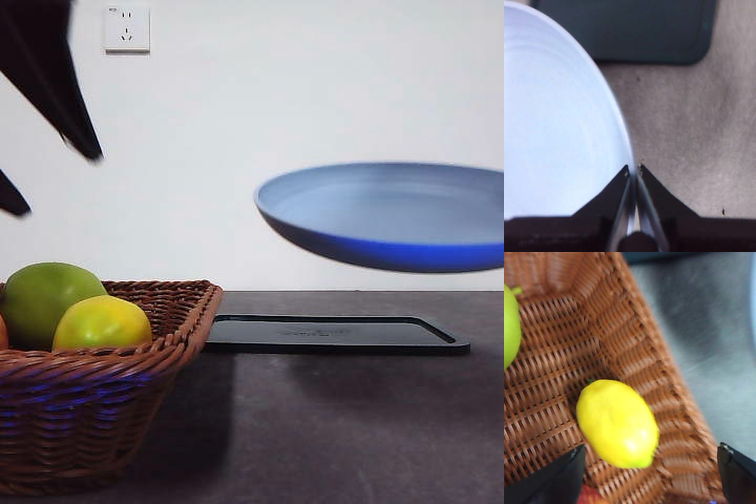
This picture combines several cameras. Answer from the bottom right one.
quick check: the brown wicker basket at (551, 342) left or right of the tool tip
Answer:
Left
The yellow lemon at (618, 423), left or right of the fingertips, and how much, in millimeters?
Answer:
Left 25mm
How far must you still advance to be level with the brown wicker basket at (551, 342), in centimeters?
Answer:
13.1cm
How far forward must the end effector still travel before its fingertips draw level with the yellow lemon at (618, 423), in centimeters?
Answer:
6.8cm
